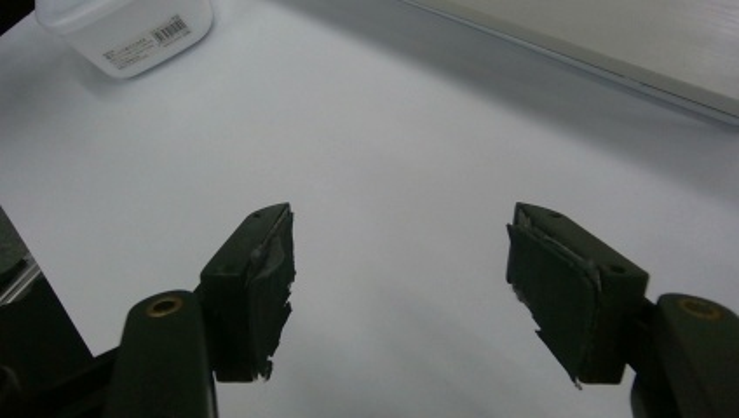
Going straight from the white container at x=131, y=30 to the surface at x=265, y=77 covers 10.7 cm.
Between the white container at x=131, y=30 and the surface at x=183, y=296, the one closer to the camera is the surface at x=183, y=296.
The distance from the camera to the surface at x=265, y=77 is 28.4 cm.
